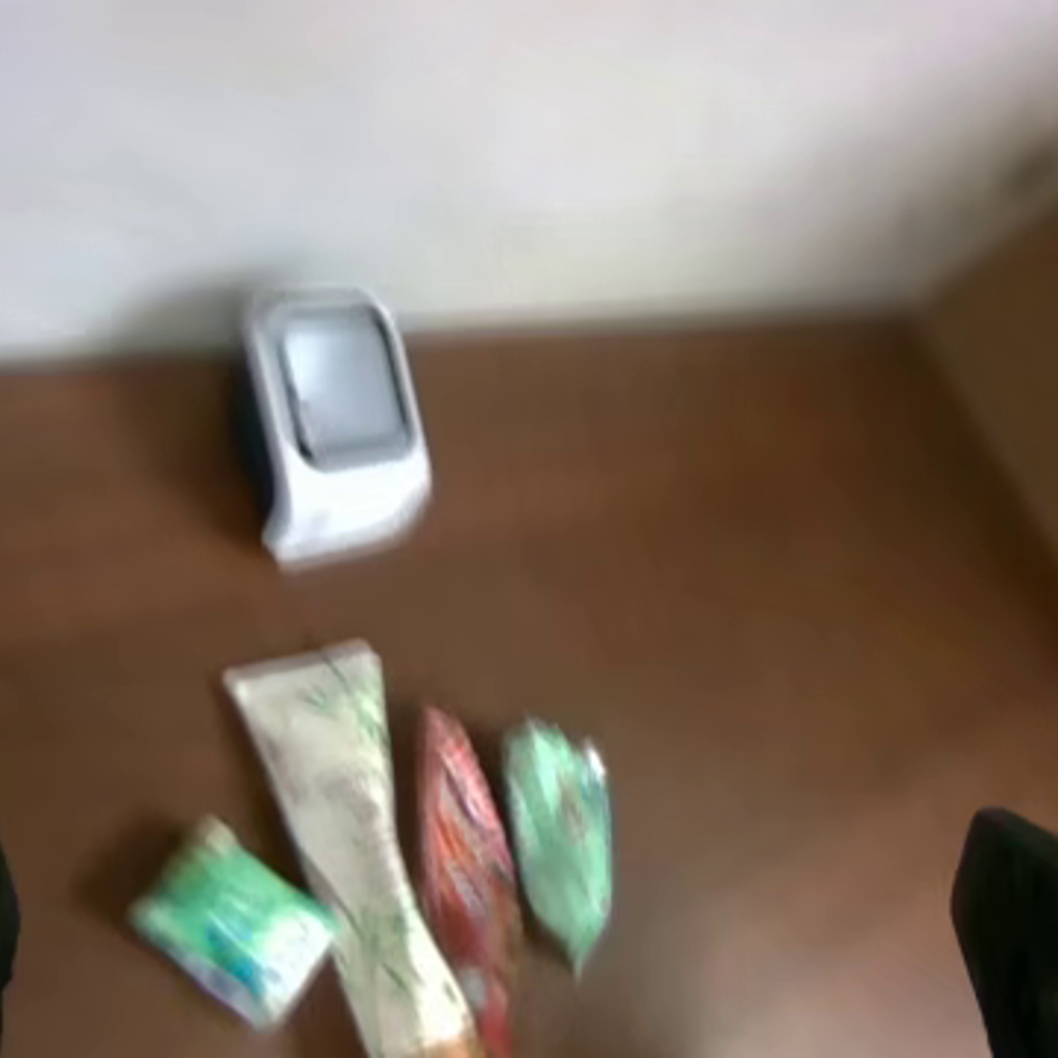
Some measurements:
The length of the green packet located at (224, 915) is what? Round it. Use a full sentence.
Judging from the image, the green packet located at (224, 915) is about 0.08 meters long.
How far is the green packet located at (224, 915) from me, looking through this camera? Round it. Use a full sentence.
The z-distance from the camera to the green packet located at (224, 915) is 0.40 meters.
